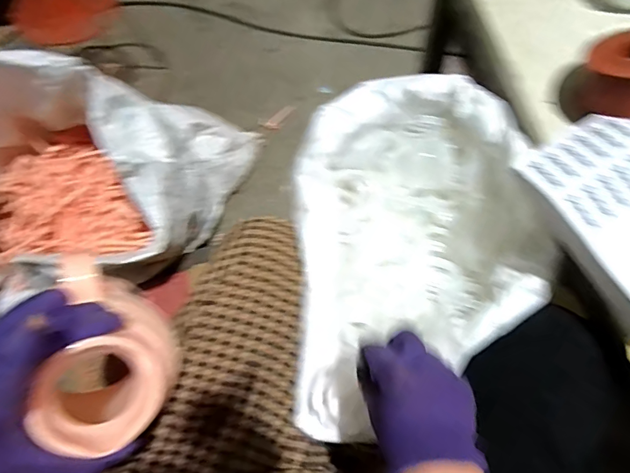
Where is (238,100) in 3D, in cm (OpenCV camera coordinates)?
(-23.1, -41.4, 131.1)

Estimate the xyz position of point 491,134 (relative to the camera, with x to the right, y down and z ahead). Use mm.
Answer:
(210, -122, 491)

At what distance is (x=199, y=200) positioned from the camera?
90.2 cm

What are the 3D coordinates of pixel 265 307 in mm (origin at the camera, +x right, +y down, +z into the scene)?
(-51, 74, 448)

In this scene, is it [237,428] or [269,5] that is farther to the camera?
[269,5]

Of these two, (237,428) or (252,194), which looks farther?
(252,194)

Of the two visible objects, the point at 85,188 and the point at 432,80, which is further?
the point at 85,188

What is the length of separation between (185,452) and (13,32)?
1326 mm

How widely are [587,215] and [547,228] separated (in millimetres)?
87

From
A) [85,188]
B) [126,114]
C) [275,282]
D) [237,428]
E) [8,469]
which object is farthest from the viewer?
[85,188]

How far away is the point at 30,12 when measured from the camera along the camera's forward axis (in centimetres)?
118.0

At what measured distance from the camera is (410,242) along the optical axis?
54.5 centimetres

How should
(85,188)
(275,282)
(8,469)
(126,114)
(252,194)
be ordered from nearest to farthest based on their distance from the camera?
1. (8,469)
2. (275,282)
3. (126,114)
4. (85,188)
5. (252,194)

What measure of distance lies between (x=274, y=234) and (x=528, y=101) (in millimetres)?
327

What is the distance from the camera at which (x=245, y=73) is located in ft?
4.237

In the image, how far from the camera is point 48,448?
0.293 meters

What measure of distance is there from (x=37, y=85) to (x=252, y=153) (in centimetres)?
49.1

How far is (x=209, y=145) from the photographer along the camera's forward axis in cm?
105.3

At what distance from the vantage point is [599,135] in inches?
15.82

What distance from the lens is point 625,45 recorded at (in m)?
0.409

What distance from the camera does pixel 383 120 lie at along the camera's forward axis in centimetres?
52.3

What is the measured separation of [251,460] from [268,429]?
3.2cm
